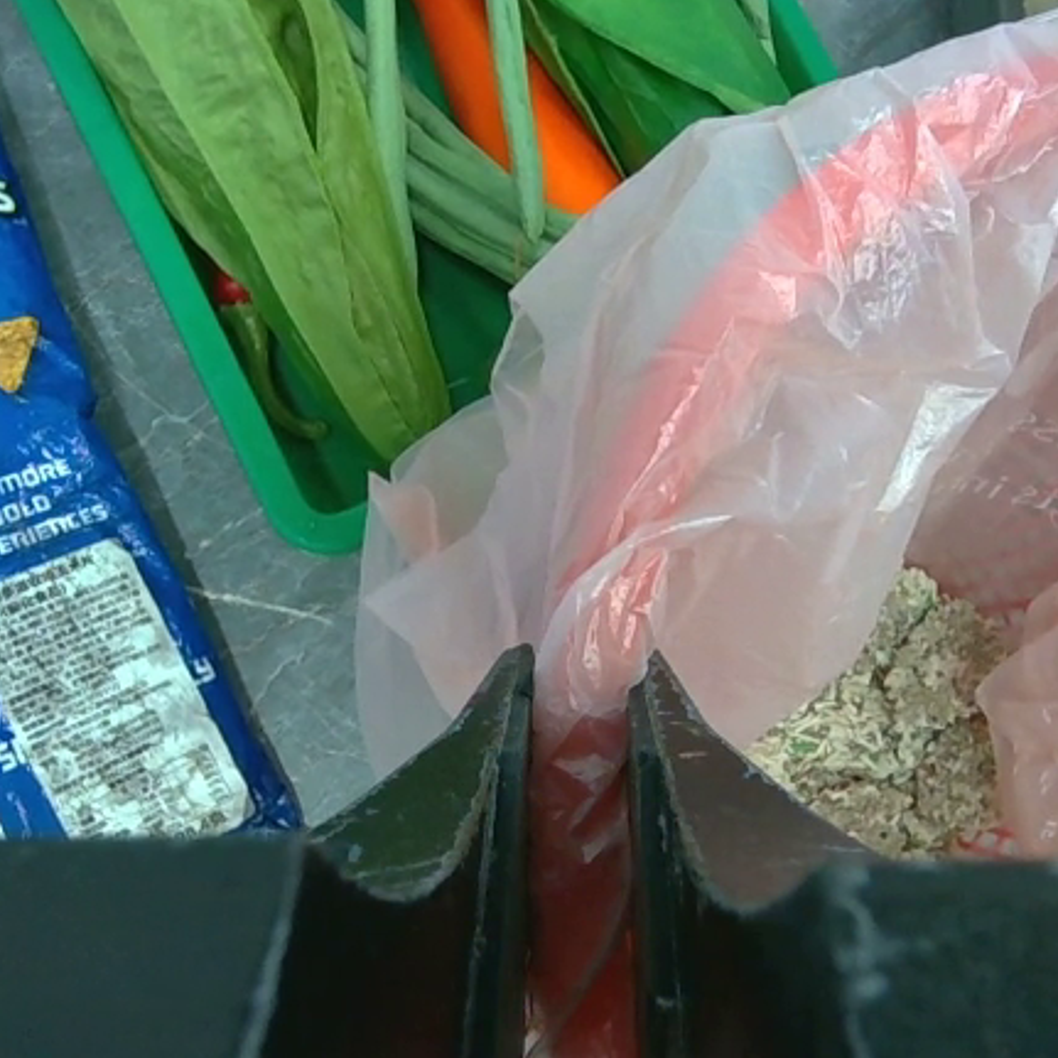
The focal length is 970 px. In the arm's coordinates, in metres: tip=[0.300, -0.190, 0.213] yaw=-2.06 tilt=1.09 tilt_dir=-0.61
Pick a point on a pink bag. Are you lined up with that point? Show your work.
Pink bag: at (894, 315)
Spot straight below the gripper: (581, 675)
Offset right in the picture ≈ 0.048 m
Offset up in the picture ≈ 0.056 m
Picture right, in the arm's axes = (cos(yaw), sin(yaw)) = (cos(-2.06), sin(-2.06)) = (-0.470, -0.883)
Picture up, in the arm's axes = (-sin(yaw), cos(yaw)) = (0.883, -0.470)
Move = offset right × picture right + offset up × picture up = 0.048 × (-0.470, -0.883) + 0.056 × (0.883, -0.470) = (0.027, -0.069) m
Goal = tip + move = (0.300, -0.190) + (0.027, -0.069) = (0.327, -0.259) m
Length of the move = √(0.027² + (-0.069)²) = 0.074 m
Lined up (within 0.02 m)? 0.074 ≥ 0.02, so no
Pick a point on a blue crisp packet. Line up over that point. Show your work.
Blue crisp packet: at (11, 659)
Spot straight below the gripper: (581, 675)
Offset right in the picture ≈ -0.138 m
Offset up in the picture ≈ 0.016 m
Picture right, in the arm's axes = (cos(yaw), sin(yaw)) = (cos(-2.06), sin(-2.06)) = (-0.470, -0.883)
Picture up, in the arm's axes = (-sin(yaw), cos(yaw)) = (0.883, -0.470)
Move = offset right × picture right + offset up × picture up = -0.138 × (-0.470, -0.883) + 0.016 × (0.883, -0.470) = (0.079, 0.114) m
Goal = tip + move = (0.300, -0.190) + (0.079, 0.114) = (0.379, -0.076) m
Length of the move = √(0.079² + 0.114²) = 0.139 m
Lined up to begin with (within 0.02 m)? 0.139 ≥ 0.02, so no
